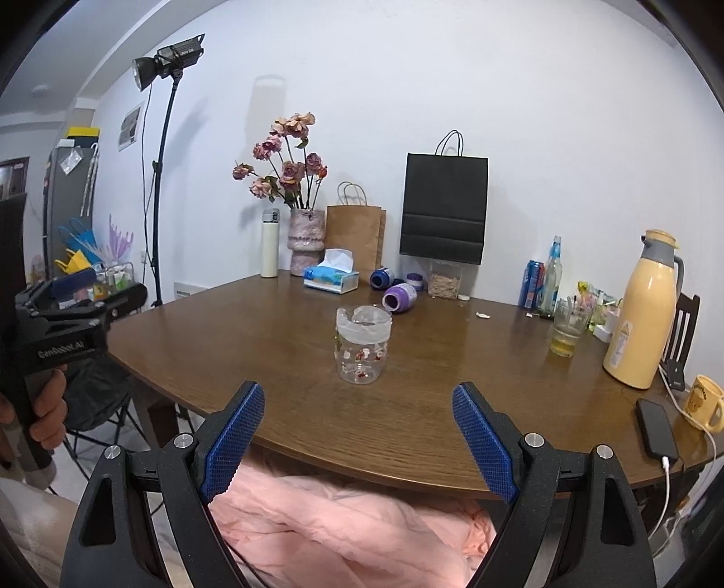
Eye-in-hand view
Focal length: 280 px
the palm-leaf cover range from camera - can't see any palm-leaf cover
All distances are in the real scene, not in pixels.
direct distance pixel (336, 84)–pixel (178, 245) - 44.8 inches
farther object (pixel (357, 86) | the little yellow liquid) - pixel (357, 86)
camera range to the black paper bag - 29.2 inches
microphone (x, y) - no microphone visible
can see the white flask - yes
